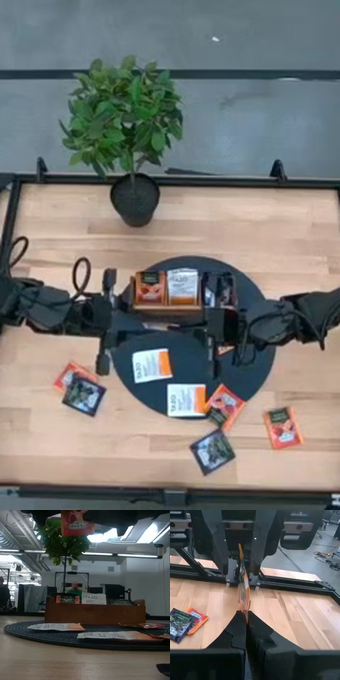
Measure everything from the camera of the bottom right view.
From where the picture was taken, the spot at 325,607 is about 57.7 centimeters away.
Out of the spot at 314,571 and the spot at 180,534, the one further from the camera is the spot at 314,571.
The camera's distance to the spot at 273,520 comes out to 15.5 centimeters.
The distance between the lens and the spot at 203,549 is 16.4 centimeters.
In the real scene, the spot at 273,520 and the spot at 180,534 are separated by 10.9 centimeters, point to point.
